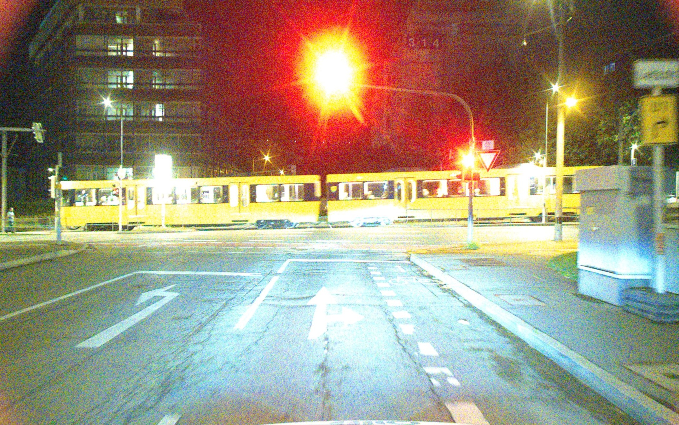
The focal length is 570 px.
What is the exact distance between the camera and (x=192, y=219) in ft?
128

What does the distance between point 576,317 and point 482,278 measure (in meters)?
3.81

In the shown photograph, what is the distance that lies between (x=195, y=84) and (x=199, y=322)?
67057mm

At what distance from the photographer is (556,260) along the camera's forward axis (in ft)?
43.3

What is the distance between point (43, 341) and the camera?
240 inches

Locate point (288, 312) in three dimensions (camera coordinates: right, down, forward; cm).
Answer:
(-80, 139, 804)

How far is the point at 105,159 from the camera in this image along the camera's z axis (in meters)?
70.4

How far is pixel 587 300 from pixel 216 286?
6260mm

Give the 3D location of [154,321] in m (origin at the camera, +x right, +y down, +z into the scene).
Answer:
(-2.46, 1.37, 7.37)

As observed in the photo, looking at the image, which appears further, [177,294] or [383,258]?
[383,258]

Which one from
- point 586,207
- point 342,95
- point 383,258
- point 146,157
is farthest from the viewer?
point 146,157

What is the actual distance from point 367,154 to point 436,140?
855cm

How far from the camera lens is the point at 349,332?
6.73 meters

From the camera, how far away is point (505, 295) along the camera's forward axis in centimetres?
891

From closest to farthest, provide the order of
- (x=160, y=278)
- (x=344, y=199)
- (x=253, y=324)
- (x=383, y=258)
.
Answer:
(x=253, y=324), (x=160, y=278), (x=383, y=258), (x=344, y=199)

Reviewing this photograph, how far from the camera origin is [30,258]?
14.8 meters

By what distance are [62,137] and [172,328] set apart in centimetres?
7578

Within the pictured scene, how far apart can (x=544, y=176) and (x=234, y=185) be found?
20286mm

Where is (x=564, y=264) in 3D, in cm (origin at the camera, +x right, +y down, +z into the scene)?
(465, 113, 1213)

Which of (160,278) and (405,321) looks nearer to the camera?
(405,321)

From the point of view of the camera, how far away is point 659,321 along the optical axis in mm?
6803

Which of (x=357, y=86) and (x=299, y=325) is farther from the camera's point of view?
(x=357, y=86)

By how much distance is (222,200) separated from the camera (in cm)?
3873
